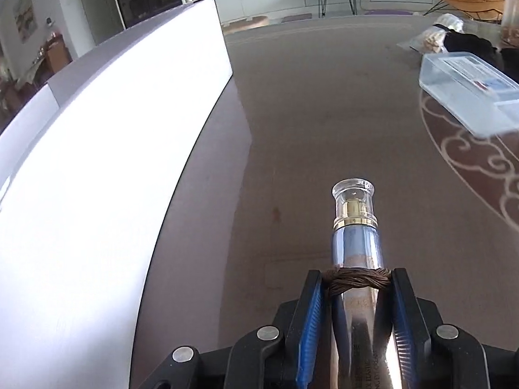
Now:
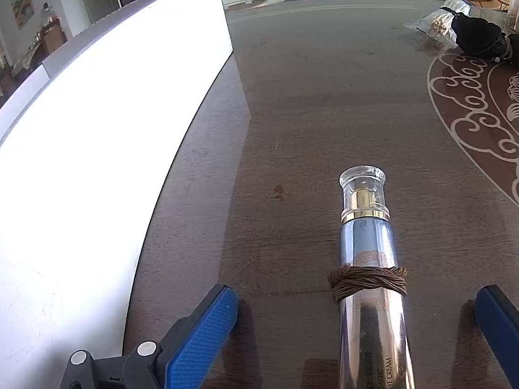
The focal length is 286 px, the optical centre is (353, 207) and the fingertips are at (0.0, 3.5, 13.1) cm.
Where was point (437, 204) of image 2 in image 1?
[427, 222]
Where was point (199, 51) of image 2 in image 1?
[200, 77]
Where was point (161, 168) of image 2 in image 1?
[166, 193]
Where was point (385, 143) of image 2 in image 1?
[378, 164]
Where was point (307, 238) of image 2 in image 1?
[305, 255]
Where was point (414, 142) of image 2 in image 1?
[405, 162]
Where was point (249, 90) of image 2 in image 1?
[249, 114]
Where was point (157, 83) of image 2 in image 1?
[160, 111]
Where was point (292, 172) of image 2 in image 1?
[290, 195]
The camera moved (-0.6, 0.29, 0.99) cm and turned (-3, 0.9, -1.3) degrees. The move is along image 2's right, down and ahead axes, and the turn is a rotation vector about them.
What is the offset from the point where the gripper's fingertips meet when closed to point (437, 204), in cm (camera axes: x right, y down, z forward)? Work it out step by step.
In image 1: (427, 222)
Lens distortion: too large to triangulate
Depth by eye ≈ 14.6 cm
Right of the camera = (x - centre x) × depth / focal length = (437 - 353) × 14.6 / 286 = 4.3 cm
Down from the camera = (y - centre y) × depth / focal length = (204 - 207) × 14.6 / 286 = -0.2 cm
Offset = (right, down, depth) - fingertips = (4.3, -0.2, 14.6) - (0.0, 3.5, 13.1) = (4.3, -3.7, 1.5) cm
Would the fingertips close on that exact spot? no
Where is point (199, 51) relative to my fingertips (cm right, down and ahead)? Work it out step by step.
In image 1: (200, 77)
Lens distortion: too large to triangulate
Depth by eye ≈ 19.3 cm
Right of the camera ≈ -13.3 cm
Down from the camera ≈ -13.5 cm
Offset = (right, down, depth) - fingertips = (-13.3, -13.5, 19.3) - (0.0, 3.5, 13.1) = (-13.3, -17.0, 6.2) cm
Would the fingertips close on that exact spot? no
